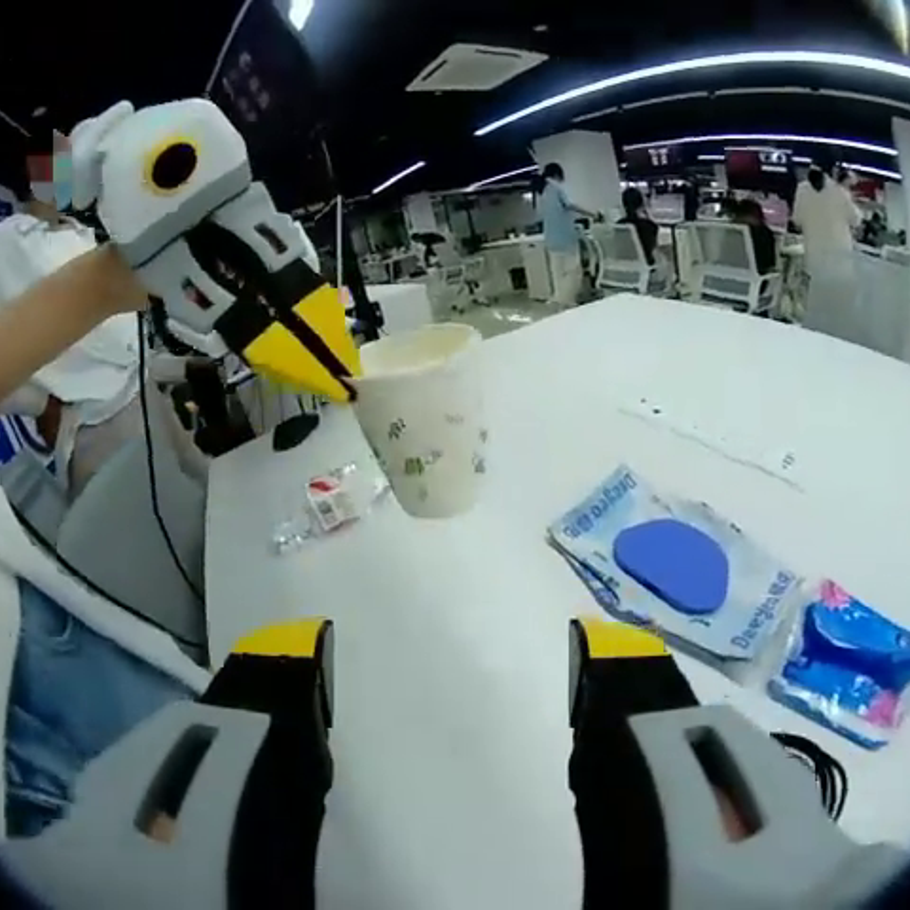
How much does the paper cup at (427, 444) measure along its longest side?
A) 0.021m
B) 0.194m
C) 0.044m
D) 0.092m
D
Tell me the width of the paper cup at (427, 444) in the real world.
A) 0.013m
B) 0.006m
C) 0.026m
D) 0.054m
D
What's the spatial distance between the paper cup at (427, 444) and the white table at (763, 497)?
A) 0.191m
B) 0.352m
B
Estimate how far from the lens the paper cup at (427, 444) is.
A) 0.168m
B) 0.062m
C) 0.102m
A
